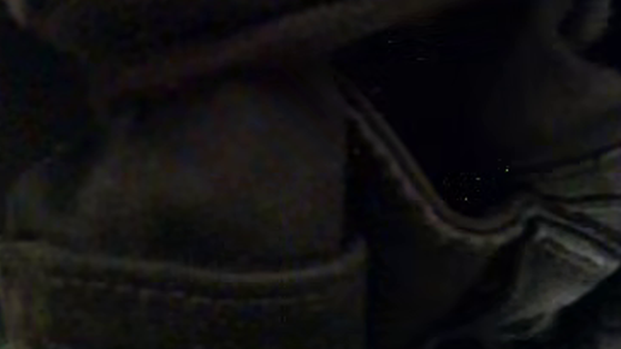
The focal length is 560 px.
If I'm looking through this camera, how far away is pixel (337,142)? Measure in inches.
2.4in
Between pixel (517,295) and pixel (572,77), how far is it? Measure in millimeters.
31mm
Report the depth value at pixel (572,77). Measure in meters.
0.065m
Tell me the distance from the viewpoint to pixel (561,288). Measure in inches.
3.1in
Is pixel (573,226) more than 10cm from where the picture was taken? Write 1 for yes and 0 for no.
0
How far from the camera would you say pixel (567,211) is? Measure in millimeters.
74mm
